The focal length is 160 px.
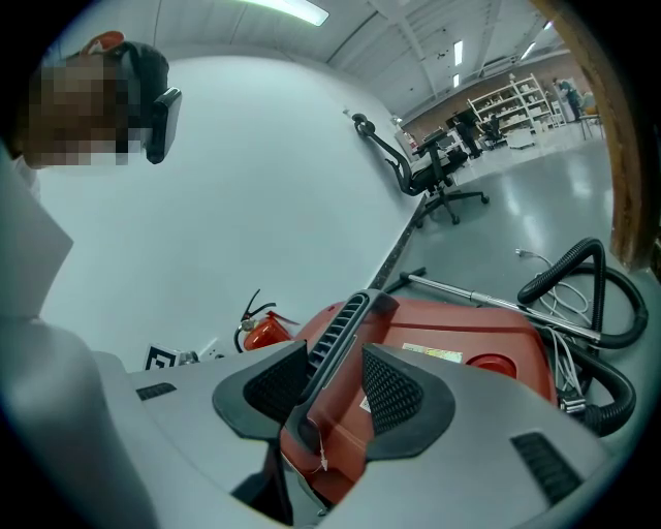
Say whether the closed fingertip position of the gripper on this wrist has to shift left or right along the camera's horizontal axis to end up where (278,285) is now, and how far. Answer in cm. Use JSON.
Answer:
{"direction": "left", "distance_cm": 19.4}

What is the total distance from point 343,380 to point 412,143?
184.0 cm

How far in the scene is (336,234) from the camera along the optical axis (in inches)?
30.92

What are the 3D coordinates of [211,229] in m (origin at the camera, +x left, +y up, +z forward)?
(0.415, 0.124, 0.452)

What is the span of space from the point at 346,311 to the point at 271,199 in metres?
0.632

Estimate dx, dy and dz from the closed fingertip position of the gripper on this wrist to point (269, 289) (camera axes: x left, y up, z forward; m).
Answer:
(0.222, -0.036, 0.441)

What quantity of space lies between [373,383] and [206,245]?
58.8cm

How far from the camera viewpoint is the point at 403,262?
3.336 feet

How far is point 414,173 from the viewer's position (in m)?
0.976

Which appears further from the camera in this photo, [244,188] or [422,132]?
[422,132]

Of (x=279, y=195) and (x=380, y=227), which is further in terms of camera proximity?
(x=380, y=227)

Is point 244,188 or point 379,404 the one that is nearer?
point 379,404

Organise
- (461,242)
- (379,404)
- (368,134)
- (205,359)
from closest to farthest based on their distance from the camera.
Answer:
(379,404) → (205,359) → (461,242) → (368,134)

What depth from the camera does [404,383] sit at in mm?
61

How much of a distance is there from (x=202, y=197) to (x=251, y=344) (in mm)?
530

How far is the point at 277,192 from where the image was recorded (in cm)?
62.3

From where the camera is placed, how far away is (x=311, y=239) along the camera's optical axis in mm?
692

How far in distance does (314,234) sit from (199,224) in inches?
18.26

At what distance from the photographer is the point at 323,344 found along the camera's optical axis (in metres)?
0.107

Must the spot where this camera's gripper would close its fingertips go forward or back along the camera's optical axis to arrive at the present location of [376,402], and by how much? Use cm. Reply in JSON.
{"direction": "back", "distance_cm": 2.7}

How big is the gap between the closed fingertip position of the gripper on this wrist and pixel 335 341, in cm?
1.0

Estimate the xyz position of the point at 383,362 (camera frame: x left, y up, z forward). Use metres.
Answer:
(-0.030, -0.055, 0.078)

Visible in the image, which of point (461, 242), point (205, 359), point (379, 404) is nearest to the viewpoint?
point (379, 404)

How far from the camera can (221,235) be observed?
1.550 ft

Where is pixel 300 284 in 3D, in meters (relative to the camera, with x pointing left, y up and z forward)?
(0.128, -0.078, 0.626)

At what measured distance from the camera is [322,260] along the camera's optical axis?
71.2 cm

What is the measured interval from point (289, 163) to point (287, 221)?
32.4 cm
